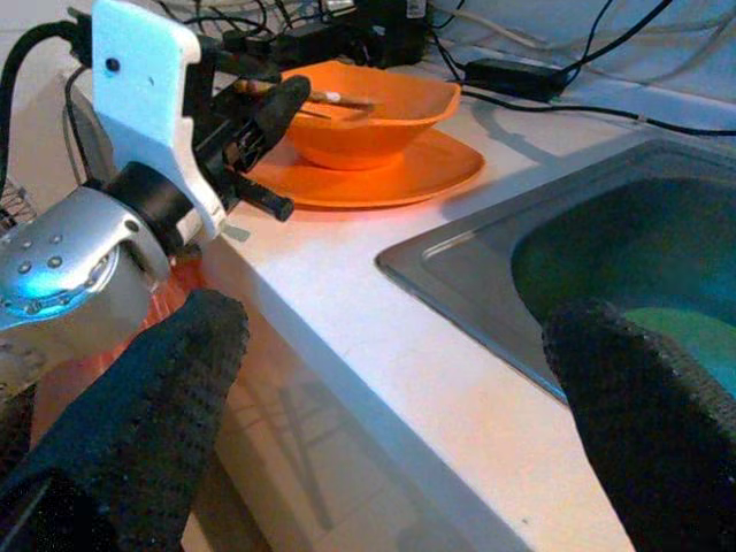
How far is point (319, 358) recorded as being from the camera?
0.255 m

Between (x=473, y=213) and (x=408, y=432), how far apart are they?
0.650 ft

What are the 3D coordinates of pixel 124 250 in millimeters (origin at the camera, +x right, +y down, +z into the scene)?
(-108, -9, 204)

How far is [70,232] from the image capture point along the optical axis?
19.5 centimetres

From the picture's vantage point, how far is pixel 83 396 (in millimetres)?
64

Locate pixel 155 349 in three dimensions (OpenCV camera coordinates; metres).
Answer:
(-0.033, 0.012, 0.071)

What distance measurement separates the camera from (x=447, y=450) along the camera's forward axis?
19.2cm

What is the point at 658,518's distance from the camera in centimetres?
6.9

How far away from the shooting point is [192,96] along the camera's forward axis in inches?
7.71

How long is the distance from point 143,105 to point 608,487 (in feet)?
0.677

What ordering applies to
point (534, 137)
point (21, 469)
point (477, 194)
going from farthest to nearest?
point (534, 137) → point (477, 194) → point (21, 469)

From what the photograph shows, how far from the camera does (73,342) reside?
19.2 cm

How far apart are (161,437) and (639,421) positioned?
0.072 meters

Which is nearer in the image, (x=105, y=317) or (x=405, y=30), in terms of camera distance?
(x=105, y=317)

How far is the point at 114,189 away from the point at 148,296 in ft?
0.172

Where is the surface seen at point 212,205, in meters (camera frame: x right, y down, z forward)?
(-0.078, -0.033, 0.231)

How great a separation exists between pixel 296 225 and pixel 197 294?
245mm

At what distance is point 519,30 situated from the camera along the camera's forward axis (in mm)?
632

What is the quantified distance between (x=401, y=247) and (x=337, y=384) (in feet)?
0.347

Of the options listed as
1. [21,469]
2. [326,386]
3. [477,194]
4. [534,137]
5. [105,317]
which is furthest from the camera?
[534,137]

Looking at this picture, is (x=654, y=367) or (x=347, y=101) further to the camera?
(x=347, y=101)

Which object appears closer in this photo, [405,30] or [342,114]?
[342,114]

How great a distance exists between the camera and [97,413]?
0.060m
